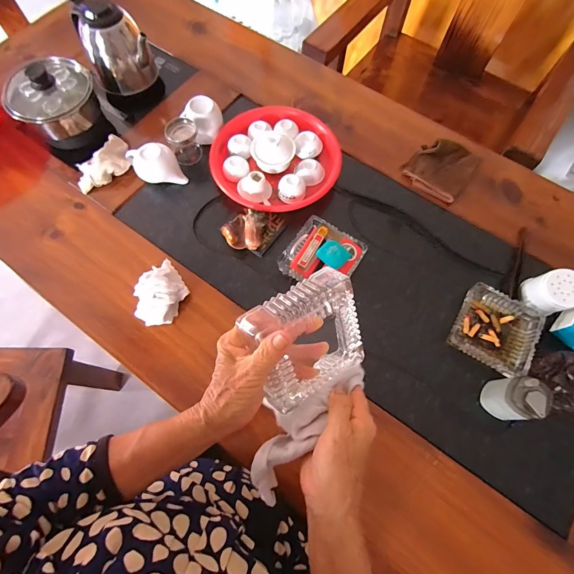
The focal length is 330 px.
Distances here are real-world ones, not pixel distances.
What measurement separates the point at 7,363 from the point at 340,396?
956 millimetres

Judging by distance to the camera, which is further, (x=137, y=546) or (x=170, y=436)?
(x=170, y=436)

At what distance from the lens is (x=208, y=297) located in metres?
0.593

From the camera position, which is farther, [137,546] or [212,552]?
[212,552]

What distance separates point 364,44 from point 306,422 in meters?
1.795

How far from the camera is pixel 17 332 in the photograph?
127.3 centimetres

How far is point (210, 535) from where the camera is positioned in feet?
0.951

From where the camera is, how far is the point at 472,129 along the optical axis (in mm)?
1214

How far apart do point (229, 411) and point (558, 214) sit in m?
0.736

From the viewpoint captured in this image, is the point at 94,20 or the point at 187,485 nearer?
the point at 187,485

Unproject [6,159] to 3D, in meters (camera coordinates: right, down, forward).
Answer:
(-0.629, -0.286, 0.741)

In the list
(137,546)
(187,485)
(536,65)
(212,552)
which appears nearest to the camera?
(137,546)

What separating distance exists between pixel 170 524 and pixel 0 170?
2.801 feet

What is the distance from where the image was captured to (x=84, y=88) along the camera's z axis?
26.35 inches

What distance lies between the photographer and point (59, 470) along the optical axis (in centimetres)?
28.5

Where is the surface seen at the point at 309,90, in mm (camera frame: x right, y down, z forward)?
(51, -442, 744)

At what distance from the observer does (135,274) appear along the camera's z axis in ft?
1.901

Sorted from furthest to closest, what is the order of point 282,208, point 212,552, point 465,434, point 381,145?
point 381,145 > point 282,208 > point 465,434 > point 212,552

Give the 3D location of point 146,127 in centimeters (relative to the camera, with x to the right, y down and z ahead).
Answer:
(-32.9, -37.4, 77.3)

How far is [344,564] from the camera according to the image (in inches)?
10.55

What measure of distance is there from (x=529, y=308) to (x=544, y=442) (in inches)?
8.31

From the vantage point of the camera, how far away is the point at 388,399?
0.526 meters

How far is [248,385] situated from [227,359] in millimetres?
35
